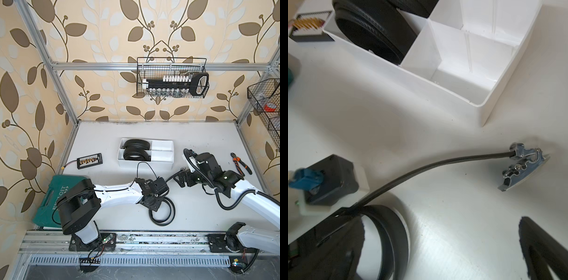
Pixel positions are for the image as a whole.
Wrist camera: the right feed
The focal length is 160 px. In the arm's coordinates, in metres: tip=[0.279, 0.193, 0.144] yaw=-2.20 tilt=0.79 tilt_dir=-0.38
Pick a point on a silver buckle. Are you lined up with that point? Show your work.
Silver buckle: pixel (522, 167)
Spot straight below the gripper: (461, 206)
Error right in the image: about 0.084 m
Error up in the image: about 0.049 m
Image right, in the arm's axes = (cos(yaw), sin(yaw)) = (cos(-2.20), sin(-2.20)) = (-0.589, -0.808)
Image up, in the arm's axes = (-sin(yaw), cos(yaw)) = (0.808, -0.589)
Move = error right * image right + error up * image up = 0.084 * (-0.589, -0.808) + 0.049 * (0.808, -0.589) = (-0.010, -0.097) m
Target = tip + move = (0.279, 0.193) + (-0.010, -0.097) = (0.269, 0.096) m
Distance to move = sqrt((-0.010)^2 + (-0.097)^2) = 0.098 m
Lined up (within 0.02 m)? 0.098 >= 0.02, so no
